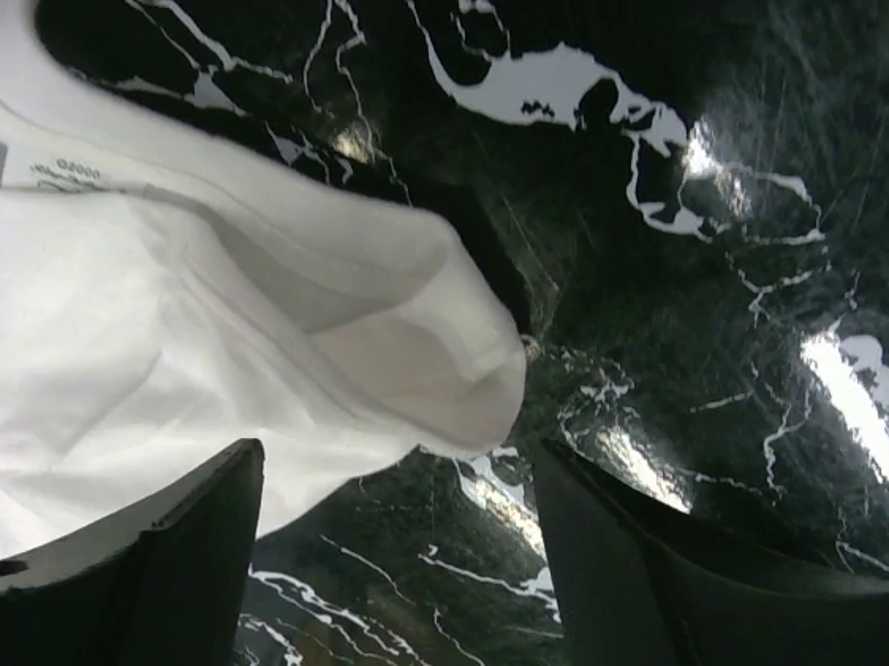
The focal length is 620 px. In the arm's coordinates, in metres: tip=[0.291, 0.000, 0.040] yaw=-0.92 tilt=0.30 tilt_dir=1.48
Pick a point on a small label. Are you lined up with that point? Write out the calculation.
Small label: at (29, 170)
Spot straight below the gripper: (403, 432)
Gap right in the image ≈ -0.093 m
Gap up in the image ≈ 0.057 m
Image right, in the arm's axes = (cos(yaw), sin(yaw)) = (cos(-0.92), sin(-0.92)) = (0.606, -0.796)
Image up, in the arm's axes = (-sin(yaw), cos(yaw)) = (0.796, 0.606)
Move = gap right × image right + gap up × image up = -0.093 × (0.606, -0.796) + 0.057 × (0.796, 0.606) = (-0.011, 0.109) m
Target = tip + move = (0.291, 0.000) + (-0.011, 0.109) = (0.280, 0.109) m
Distance to move = √((-0.011)² + 0.109²) = 0.110 m
Lined up (within 0.02 m)? 0.110 ≥ 0.02, so no
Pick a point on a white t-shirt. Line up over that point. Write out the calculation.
White t-shirt: at (192, 301)
Spot straight below the gripper: (403, 432)
Gap right in the image ≈ -0.056 m
Gap up in the image ≈ 0.027 m
Image right, in the arm's axes = (cos(yaw), sin(yaw)) = (cos(-0.92), sin(-0.92)) = (0.606, -0.796)
Image up, in the arm's axes = (-sin(yaw), cos(yaw)) = (0.796, 0.606)
Move = gap right × image right + gap up × image up = -0.056 × (0.606, -0.796) + 0.027 × (0.796, 0.606) = (-0.012, 0.061) m
Target = tip + move = (0.291, 0.000) + (-0.012, 0.061) = (0.279, 0.061) m
Distance to move = √((-0.012)² + 0.061²) = 0.062 m
Lined up before the move (within 0.02 m)? 0.062 ≥ 0.02, so no
